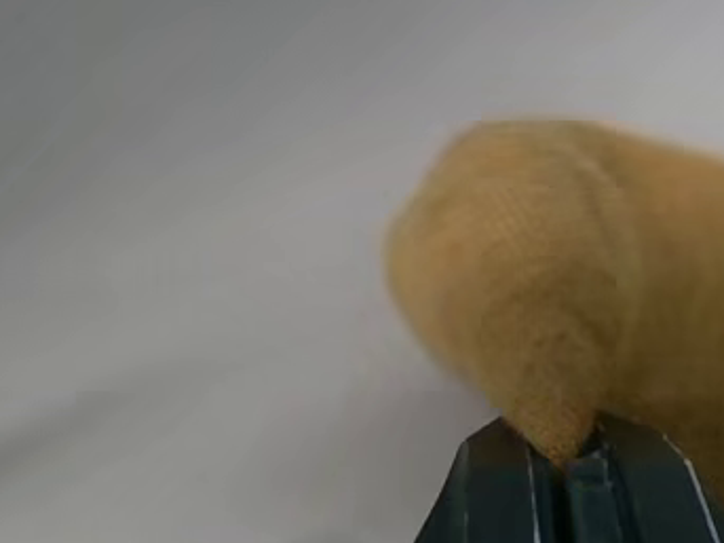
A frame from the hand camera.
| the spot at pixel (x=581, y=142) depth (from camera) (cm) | 10.9 |
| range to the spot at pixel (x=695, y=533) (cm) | 6.3 |
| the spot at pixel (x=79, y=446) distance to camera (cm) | 12.3 |
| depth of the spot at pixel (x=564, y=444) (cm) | 7.6 |
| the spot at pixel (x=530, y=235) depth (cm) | 8.9 |
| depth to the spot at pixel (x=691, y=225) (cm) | 10.6 |
